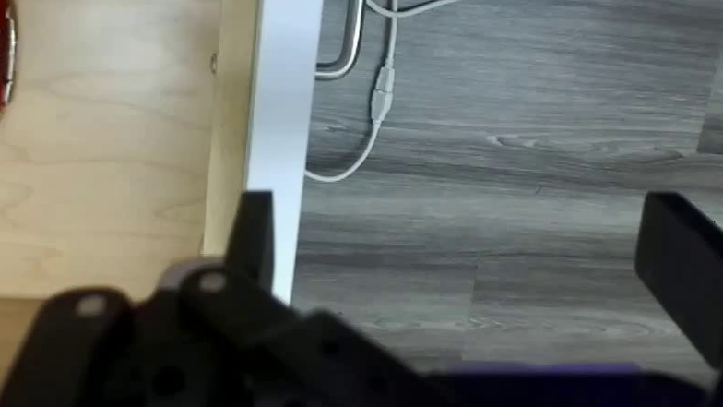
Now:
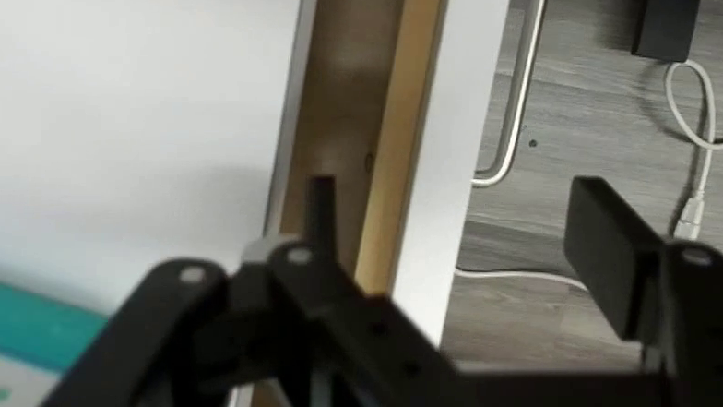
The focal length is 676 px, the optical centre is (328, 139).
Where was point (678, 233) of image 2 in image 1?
[374, 104]
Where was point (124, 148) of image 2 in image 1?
out of view
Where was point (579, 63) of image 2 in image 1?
out of view
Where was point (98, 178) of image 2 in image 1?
out of view
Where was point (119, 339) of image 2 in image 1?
on the gripper
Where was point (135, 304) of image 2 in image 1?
on the gripper
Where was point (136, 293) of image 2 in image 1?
on the gripper
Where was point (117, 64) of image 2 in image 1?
out of view
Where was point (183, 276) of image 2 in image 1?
on the gripper
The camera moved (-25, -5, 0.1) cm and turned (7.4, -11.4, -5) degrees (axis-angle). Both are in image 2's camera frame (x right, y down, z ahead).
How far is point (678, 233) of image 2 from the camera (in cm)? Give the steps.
In image 1: (374, 104)
Lens distortion: small
With the camera's turn undone = (374, 104) rotated by (-7.4, 11.4, 5) degrees = (512, 202)
Shift in x = 512 - 678 = -166 px
Pixels from centre = 512 - 328 = 184 px
Depth = (focal length * move right - pixels from centre * move ahead) / shift = (676 * (-25) - 184 * 0.1) / (-166) = (-16900 - 18.4) / (-166) = -16918.4 / (-166) = 101.9 cm
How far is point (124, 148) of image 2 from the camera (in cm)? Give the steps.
In image 1: out of view, so can't triangulate
Depth by eye: about 18.4 cm
